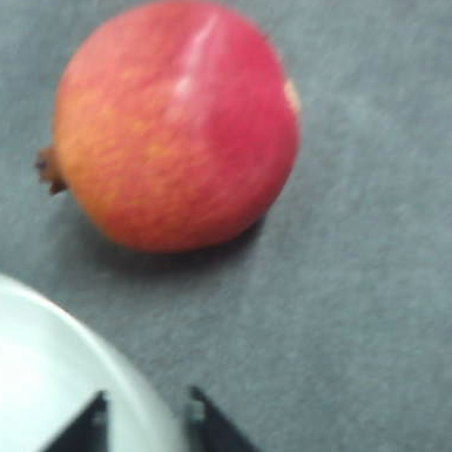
Question: Give me the depth of the fruit near 174,149.
Answer: 14.9 cm.

Question: For a two-finger grasp, how wide is the fruit near 174,149?
Answer: 7.7 cm.

